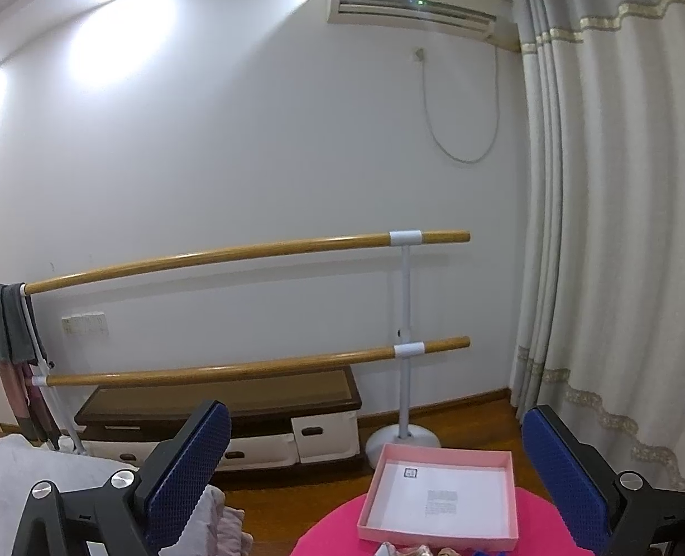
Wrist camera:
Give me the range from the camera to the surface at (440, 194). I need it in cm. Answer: It's roughly 154.5 cm from the lens.
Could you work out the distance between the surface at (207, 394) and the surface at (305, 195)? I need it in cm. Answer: Around 99.3 cm, point to point.
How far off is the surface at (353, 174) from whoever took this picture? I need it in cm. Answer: The surface at (353, 174) sits about 149.2 cm away.
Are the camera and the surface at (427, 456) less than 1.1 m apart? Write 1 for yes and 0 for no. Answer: 1
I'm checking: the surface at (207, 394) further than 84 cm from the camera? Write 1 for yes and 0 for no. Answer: 1
